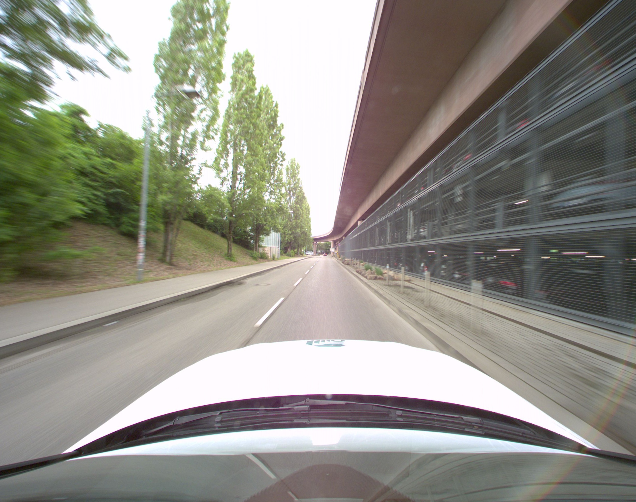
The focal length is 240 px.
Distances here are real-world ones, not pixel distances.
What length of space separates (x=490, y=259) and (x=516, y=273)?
3.72ft

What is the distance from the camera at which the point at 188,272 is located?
578 inches

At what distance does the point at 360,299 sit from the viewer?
7.87 metres

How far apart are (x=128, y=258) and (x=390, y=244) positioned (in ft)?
56.3

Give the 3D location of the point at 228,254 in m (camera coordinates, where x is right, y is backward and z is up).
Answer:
(-9.88, -24.99, -0.51)

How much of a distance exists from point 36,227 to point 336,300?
9746mm

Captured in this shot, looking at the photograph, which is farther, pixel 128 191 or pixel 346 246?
pixel 346 246

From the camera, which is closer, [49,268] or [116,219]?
[49,268]

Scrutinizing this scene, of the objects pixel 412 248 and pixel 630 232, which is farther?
pixel 412 248

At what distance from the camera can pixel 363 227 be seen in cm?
3449

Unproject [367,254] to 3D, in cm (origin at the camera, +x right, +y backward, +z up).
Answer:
(572, -3027, -58)

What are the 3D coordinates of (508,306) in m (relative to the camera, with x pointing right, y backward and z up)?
(5.02, -6.41, -1.52)

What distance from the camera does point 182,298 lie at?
7.75 m

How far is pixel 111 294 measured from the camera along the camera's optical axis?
7299 mm

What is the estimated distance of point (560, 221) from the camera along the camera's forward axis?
5290mm

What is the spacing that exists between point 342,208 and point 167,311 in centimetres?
4472

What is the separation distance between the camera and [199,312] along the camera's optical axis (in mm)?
6067

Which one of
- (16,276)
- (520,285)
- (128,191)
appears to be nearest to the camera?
(520,285)

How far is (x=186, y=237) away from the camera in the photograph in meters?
23.6

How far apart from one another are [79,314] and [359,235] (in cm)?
3499

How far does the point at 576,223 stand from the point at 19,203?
15.2 metres

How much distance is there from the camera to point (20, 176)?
285 inches

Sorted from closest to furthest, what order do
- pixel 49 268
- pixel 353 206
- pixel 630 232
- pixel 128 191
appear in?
1. pixel 630 232
2. pixel 49 268
3. pixel 128 191
4. pixel 353 206
